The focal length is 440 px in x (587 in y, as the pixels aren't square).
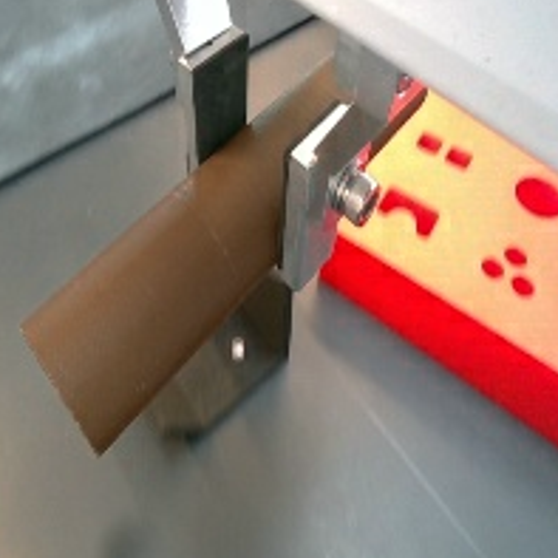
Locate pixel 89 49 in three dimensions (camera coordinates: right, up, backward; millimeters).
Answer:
(-201, 182, -455)

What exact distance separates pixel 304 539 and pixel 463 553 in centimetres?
9.5

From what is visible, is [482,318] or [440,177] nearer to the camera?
[482,318]

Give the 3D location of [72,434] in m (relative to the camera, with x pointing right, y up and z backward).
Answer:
(-0.146, -0.083, -0.298)

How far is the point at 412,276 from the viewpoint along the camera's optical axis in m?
0.312

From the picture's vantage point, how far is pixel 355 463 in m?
0.297

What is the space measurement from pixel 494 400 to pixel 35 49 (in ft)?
1.569

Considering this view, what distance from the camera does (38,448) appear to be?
0.292 m

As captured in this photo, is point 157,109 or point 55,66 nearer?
point 55,66

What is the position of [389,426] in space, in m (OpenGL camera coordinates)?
(0.076, -0.077, -0.311)

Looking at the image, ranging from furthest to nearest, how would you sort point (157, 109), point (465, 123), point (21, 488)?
point (157, 109) > point (465, 123) > point (21, 488)

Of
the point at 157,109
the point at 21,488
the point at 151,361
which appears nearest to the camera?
the point at 151,361

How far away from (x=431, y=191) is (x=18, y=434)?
337mm

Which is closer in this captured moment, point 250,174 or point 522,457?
point 250,174

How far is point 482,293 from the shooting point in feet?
1.005

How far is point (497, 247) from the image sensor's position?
0.327 metres

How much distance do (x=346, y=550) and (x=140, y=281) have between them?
0.215 m

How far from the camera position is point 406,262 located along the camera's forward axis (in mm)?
318

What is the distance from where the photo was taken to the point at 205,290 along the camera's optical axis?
0.119 meters

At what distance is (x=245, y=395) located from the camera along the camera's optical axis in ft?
1.034

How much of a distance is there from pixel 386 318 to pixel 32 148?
364 mm

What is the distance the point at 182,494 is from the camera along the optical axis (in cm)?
28.2

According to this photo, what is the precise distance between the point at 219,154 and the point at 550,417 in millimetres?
270
